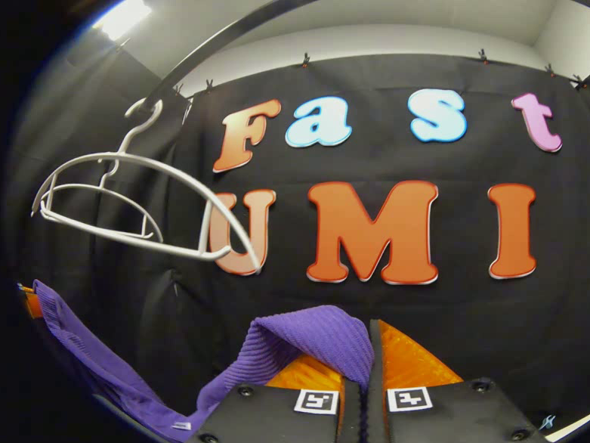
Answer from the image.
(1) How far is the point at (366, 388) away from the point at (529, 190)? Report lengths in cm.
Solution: roughly 82.6 centimeters
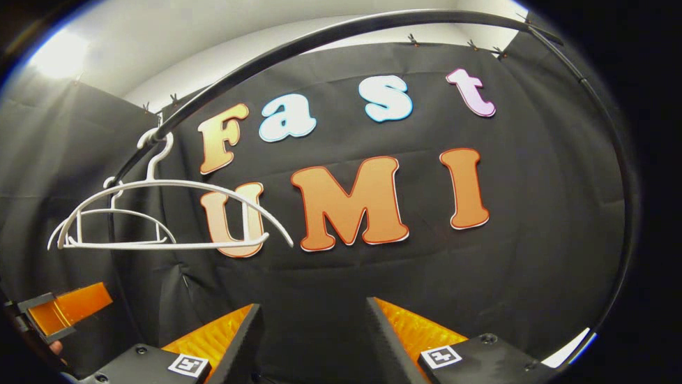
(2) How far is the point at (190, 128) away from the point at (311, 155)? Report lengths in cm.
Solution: roughly 72.7 centimeters
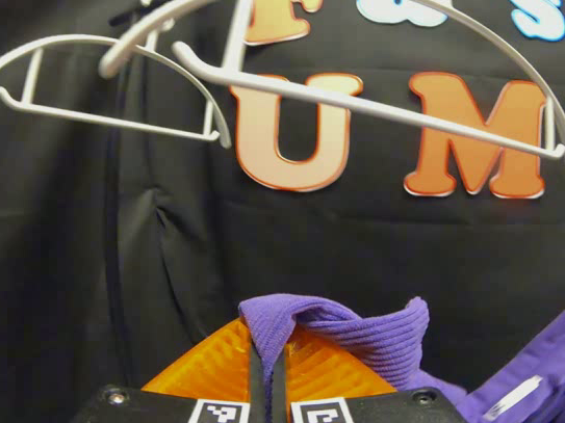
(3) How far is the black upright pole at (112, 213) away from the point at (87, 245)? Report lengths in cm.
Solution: roughly 41.6 centimeters
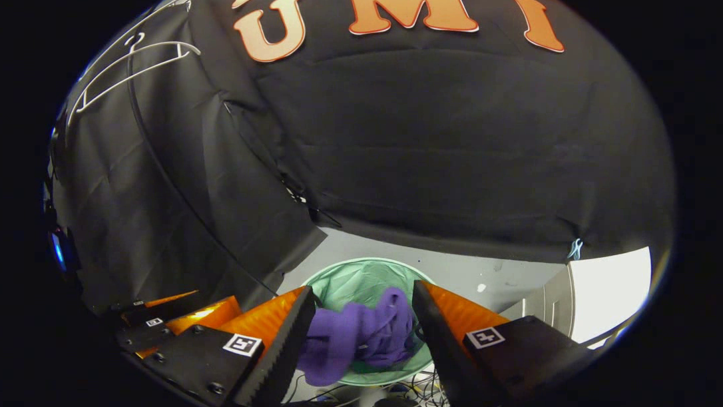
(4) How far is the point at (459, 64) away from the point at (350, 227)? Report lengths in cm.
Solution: roughly 95.1 centimeters
